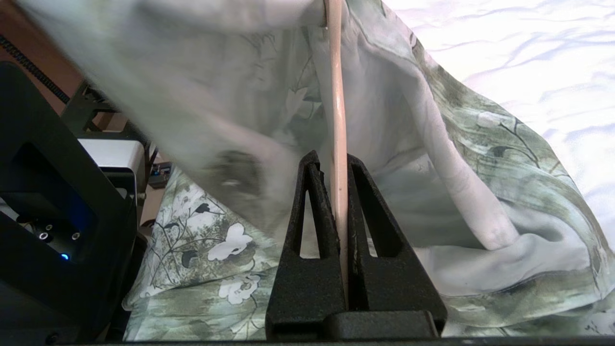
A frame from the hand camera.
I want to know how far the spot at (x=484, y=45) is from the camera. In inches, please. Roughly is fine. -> Roughly 16in
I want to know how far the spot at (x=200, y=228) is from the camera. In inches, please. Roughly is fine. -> Roughly 14in
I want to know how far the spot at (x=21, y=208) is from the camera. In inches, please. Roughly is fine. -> Roughly 15in
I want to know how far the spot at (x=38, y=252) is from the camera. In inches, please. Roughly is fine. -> Roughly 12in
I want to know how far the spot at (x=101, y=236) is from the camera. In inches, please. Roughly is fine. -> Roughly 15in
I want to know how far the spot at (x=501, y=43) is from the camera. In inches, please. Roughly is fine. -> Roughly 16in
